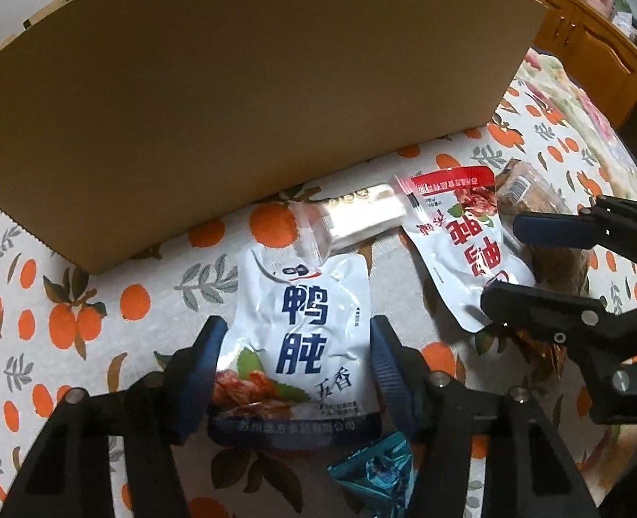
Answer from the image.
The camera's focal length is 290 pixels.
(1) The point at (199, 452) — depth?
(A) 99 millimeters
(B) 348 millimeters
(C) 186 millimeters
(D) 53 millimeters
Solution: (A)
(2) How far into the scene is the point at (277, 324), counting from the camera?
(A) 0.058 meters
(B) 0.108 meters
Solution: (B)
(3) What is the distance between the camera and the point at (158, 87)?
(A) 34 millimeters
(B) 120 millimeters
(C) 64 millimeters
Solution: (C)
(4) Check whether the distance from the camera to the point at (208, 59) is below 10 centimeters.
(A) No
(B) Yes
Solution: (B)
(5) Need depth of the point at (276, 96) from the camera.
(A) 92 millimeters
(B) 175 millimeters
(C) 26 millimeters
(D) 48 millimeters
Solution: (A)
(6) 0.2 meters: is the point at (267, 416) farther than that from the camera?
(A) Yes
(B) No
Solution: (B)
